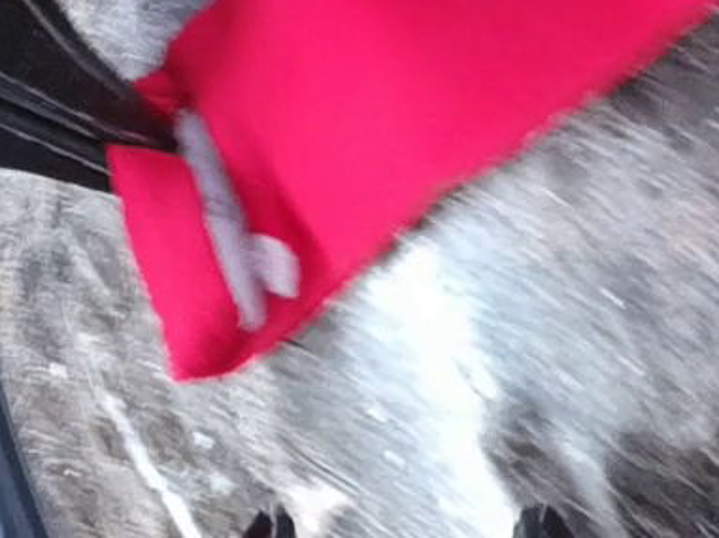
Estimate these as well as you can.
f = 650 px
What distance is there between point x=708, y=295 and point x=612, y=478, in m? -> 0.04
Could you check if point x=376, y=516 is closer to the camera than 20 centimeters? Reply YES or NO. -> YES.
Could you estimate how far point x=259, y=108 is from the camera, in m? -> 0.13
